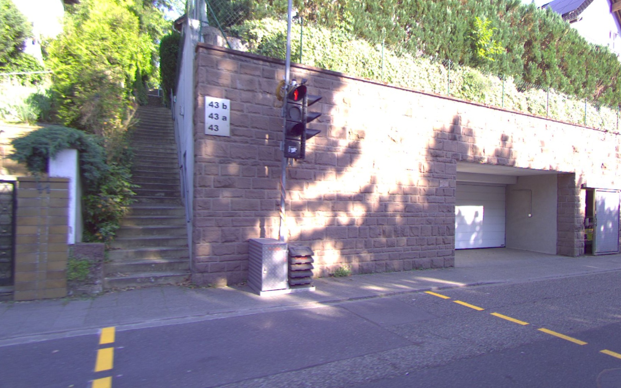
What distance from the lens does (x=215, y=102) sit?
6.07 m

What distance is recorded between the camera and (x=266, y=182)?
639 centimetres

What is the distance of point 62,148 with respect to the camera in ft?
17.3

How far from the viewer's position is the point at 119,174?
20.4 ft

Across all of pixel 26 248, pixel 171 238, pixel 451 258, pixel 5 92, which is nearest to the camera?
pixel 26 248

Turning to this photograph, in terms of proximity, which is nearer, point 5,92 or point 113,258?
point 113,258

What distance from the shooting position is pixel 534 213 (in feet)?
38.2

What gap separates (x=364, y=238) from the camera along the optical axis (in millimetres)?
7285

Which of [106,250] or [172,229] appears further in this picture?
[172,229]

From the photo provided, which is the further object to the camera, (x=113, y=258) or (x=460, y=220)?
(x=460, y=220)

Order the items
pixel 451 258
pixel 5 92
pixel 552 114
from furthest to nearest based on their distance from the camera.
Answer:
pixel 552 114
pixel 5 92
pixel 451 258

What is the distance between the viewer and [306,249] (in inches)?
234

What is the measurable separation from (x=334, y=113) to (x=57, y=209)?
188 inches

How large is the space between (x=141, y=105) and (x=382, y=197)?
1261 cm

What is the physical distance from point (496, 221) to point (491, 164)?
11.8 ft

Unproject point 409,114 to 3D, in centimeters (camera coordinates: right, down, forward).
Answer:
(222, -170, 789)

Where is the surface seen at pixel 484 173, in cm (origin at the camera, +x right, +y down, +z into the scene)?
(588, -66, 1180)

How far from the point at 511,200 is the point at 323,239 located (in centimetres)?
894

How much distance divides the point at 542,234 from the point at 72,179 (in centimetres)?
1267

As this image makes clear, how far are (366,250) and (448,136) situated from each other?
3.38 m

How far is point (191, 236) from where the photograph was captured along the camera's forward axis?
19.3 ft

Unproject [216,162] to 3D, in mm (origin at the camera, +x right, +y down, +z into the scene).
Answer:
(-1563, -508, 6029)

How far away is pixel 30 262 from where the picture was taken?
4929 mm
